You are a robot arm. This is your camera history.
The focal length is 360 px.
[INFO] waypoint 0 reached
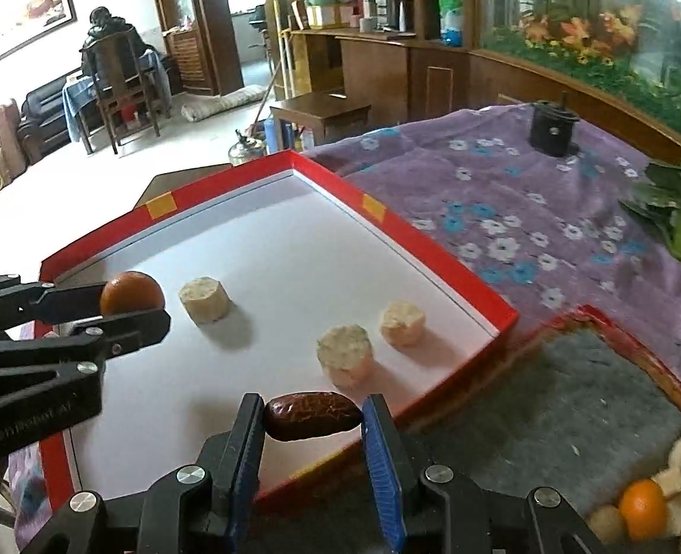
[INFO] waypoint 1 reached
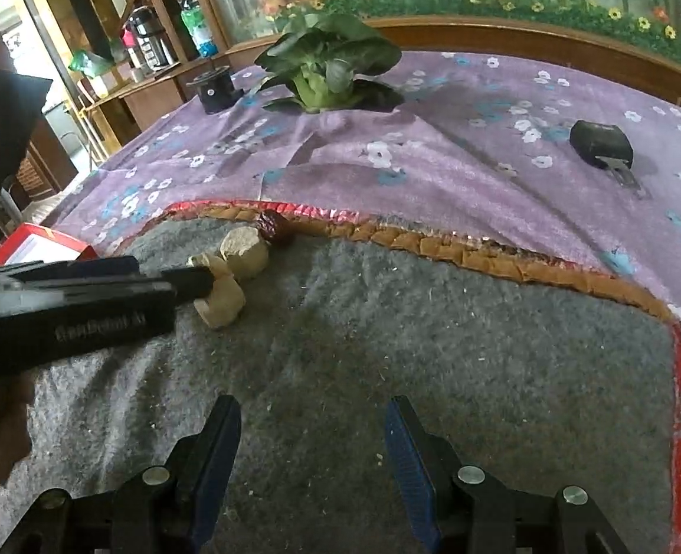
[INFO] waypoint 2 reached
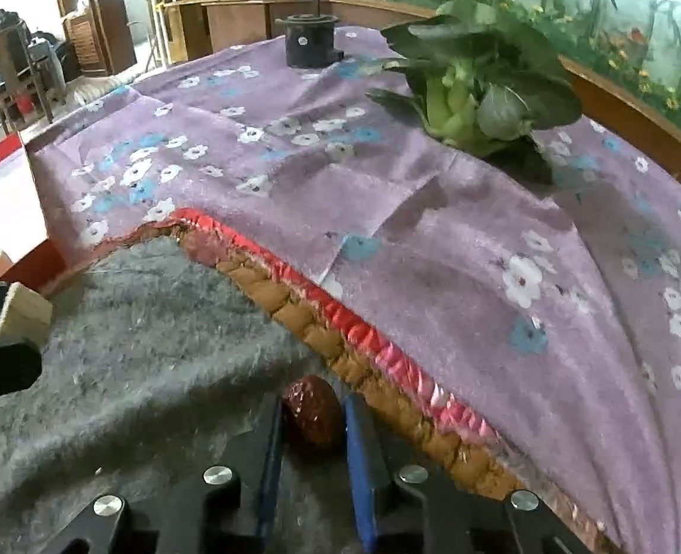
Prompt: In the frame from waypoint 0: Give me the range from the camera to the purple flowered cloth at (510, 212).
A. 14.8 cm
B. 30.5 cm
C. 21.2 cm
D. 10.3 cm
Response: B

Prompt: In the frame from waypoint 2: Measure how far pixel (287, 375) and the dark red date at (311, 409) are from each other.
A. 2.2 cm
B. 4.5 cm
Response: A

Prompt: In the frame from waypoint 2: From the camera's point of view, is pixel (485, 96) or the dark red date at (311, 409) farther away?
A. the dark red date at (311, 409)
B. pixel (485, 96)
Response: B

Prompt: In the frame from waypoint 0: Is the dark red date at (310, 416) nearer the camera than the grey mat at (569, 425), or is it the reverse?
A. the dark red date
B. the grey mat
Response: A

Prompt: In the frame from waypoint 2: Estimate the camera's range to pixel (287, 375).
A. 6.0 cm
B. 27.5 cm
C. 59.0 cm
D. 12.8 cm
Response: D

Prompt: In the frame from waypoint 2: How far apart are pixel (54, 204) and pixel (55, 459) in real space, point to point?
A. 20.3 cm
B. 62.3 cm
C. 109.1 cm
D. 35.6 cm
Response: A

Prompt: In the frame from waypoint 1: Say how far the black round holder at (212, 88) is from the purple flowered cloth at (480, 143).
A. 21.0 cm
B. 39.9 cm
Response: B

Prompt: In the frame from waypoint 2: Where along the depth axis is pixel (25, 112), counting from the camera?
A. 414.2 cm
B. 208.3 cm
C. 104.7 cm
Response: B

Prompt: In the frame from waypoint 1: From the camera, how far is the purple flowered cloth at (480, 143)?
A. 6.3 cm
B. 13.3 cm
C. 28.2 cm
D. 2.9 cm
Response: C

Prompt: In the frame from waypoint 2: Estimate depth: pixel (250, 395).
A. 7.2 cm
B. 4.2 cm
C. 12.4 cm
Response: C

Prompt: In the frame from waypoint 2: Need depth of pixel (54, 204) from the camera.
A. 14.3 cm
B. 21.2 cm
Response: B

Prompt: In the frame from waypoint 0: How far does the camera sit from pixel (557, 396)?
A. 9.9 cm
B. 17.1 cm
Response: B

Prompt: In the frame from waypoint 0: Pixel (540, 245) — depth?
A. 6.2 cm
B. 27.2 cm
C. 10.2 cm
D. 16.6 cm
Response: B

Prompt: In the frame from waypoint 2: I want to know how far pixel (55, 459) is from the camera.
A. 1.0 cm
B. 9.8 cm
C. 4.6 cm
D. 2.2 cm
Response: B

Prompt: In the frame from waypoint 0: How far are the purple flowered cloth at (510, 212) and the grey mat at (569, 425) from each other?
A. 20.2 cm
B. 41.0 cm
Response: A

